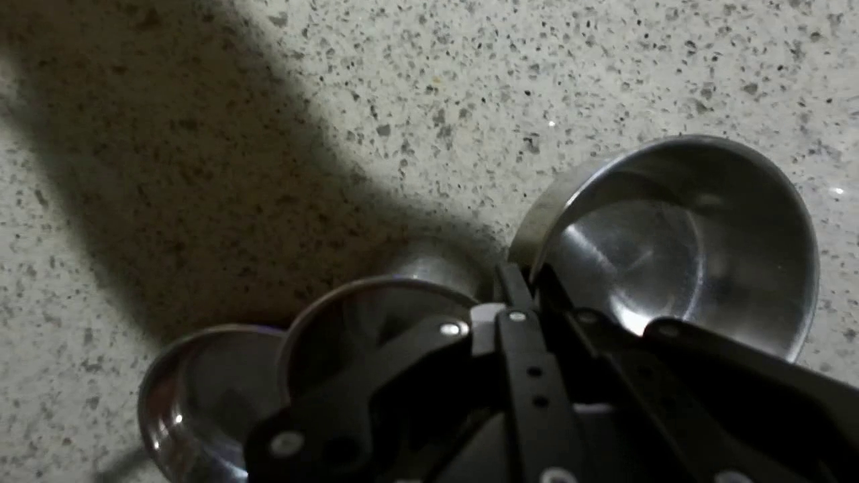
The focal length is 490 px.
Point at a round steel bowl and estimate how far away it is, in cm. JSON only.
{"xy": [669, 230], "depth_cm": 20.7}
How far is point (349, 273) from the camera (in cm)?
27.4
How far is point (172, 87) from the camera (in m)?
0.246
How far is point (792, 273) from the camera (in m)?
0.183
